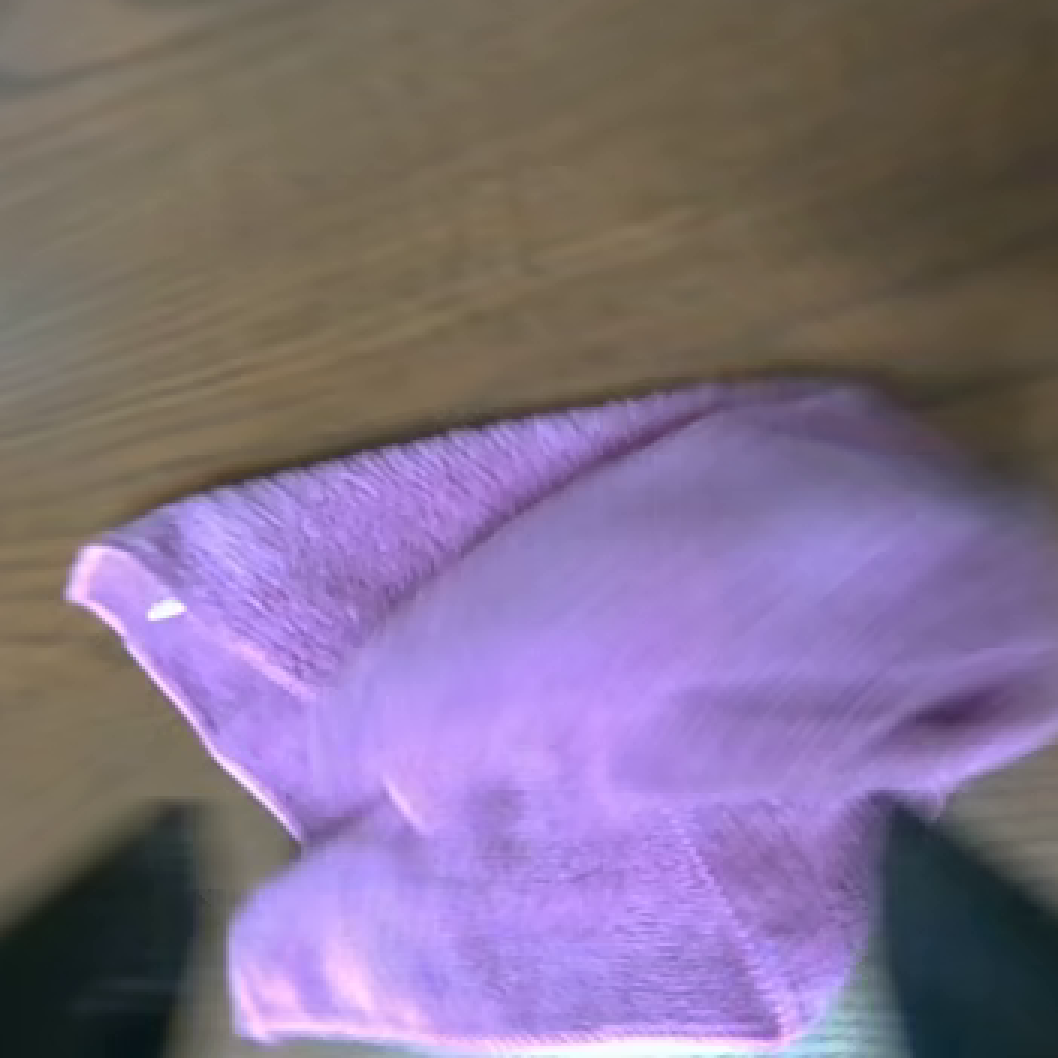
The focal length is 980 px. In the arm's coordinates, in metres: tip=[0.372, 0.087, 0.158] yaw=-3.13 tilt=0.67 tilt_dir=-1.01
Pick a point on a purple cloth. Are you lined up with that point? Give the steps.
Purple cloth: at (574, 649)
Spot straight below the gripper: (766, 735)
Offset right in the image ≈ -0.049 m
Offset up in the image ≈ 0.020 m
Image right, in the arm's axes = (cos(yaw), sin(yaw)) = (cos(-3.13), sin(-3.13)) = (-1.000, -0.012)
Image up, in the arm's axes = (-sin(yaw), cos(yaw)) = (0.012, -1.000)
Move = offset right × image right + offset up × image up = -0.049 × (-1.000, -0.012) + 0.020 × (0.012, -1.000) = (0.049, -0.019) m
Goal = tip + move = (0.372, 0.087) + (0.049, -0.019) = (0.421, 0.068) m
Distance to move = √(0.049² + (-0.019)²) = 0.053 m
Lined up (within 0.02 m)? 0.053 ≥ 0.02, so no
